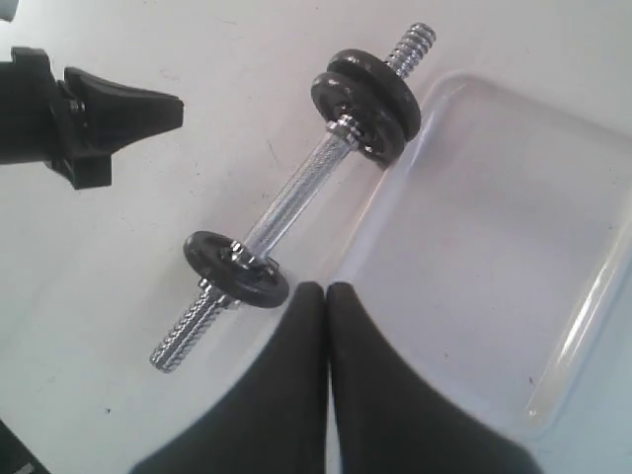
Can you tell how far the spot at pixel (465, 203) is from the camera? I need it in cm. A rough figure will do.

44

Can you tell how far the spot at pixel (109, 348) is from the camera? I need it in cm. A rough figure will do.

46

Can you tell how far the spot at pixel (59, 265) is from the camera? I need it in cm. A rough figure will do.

49

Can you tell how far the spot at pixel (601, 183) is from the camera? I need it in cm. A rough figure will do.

42

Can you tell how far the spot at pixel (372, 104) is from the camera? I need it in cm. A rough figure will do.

35

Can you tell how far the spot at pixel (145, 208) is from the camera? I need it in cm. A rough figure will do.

49

